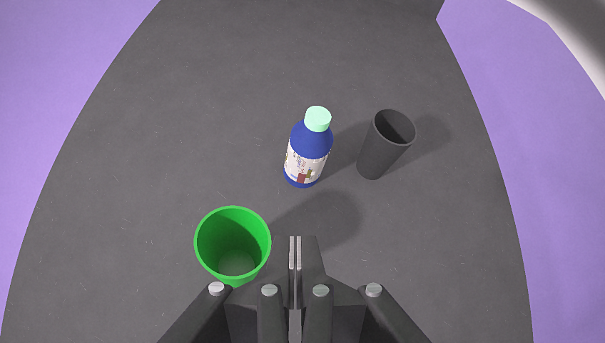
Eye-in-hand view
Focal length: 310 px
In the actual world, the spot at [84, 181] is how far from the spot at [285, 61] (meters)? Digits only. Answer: 0.431
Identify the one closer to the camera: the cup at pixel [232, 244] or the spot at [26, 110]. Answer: cup at pixel [232, 244]
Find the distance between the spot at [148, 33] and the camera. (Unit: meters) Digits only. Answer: 0.582
